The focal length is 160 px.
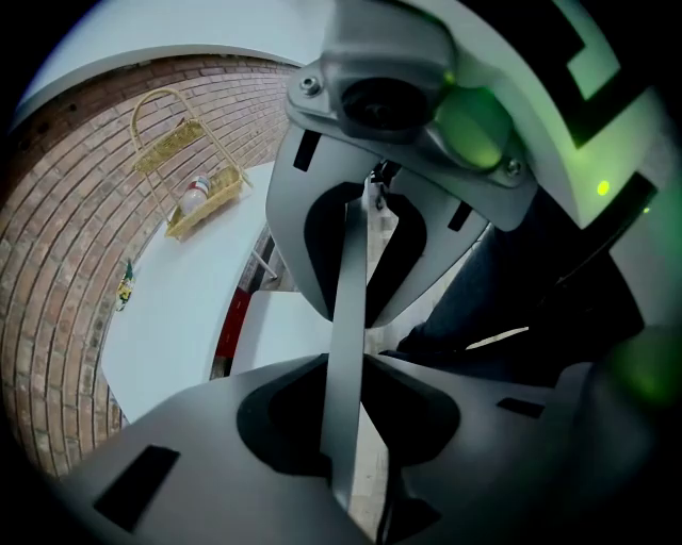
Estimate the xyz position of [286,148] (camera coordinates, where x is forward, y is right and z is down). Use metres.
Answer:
(0.067, -0.029, -0.065)

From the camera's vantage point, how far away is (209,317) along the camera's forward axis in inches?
7.40

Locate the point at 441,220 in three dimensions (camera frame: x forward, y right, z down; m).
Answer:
(0.077, 0.052, -0.030)

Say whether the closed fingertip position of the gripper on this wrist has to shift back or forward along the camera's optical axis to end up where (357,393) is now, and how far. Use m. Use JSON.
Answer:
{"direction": "back", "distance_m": 0.056}

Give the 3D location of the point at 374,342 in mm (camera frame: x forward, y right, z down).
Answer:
(822, 162, 358)

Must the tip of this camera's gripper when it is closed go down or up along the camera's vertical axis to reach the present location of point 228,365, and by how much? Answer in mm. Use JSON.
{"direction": "down", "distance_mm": 474}

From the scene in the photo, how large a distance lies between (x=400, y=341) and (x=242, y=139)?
1580 millimetres

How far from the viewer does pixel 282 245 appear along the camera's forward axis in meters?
0.098

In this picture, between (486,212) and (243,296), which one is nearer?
(486,212)

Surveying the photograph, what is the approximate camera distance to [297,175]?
0.075 m

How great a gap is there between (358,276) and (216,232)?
36.1 cm

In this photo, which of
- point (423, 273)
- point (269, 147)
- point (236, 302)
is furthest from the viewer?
point (269, 147)

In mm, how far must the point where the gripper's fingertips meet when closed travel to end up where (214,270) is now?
269

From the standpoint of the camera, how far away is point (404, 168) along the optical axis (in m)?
0.067

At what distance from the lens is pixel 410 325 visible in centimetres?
84.2

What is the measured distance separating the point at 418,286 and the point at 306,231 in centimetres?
7.9

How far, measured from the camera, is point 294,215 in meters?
0.088

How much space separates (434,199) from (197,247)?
0.418 metres

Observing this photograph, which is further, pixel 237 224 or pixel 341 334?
pixel 237 224

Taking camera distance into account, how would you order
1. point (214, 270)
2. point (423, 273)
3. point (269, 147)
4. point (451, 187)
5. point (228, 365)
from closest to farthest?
1. point (451, 187)
2. point (423, 273)
3. point (214, 270)
4. point (228, 365)
5. point (269, 147)

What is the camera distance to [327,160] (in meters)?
0.069

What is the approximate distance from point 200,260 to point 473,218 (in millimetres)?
395

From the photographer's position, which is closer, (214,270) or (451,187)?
(451,187)

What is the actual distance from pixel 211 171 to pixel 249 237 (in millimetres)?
797

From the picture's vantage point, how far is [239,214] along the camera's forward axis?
30.7 centimetres

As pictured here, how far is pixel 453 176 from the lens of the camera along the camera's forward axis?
61mm

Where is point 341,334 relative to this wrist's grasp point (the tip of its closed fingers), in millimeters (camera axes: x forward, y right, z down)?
(-43, -9, -28)
